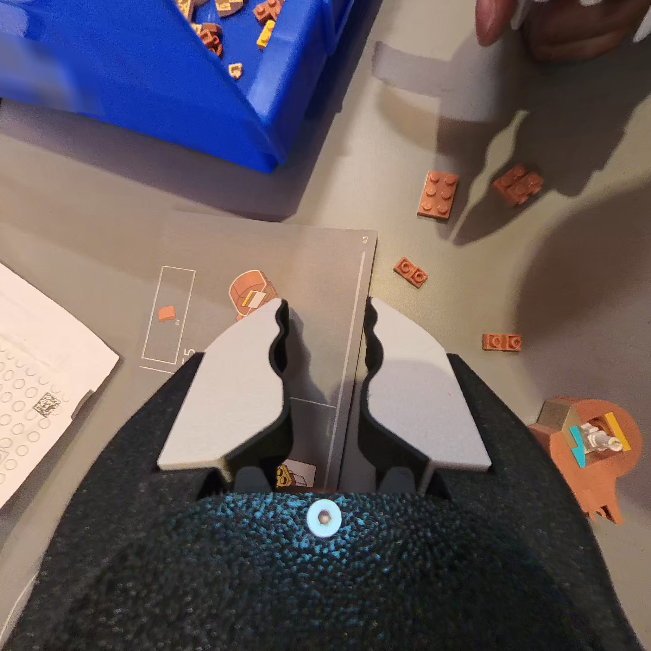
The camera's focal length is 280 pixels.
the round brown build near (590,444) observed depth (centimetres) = 11.8
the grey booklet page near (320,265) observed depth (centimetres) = 15.6
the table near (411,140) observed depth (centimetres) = 15.7
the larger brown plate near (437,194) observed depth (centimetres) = 15.0
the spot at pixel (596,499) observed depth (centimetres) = 11.5
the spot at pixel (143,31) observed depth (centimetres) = 8.6
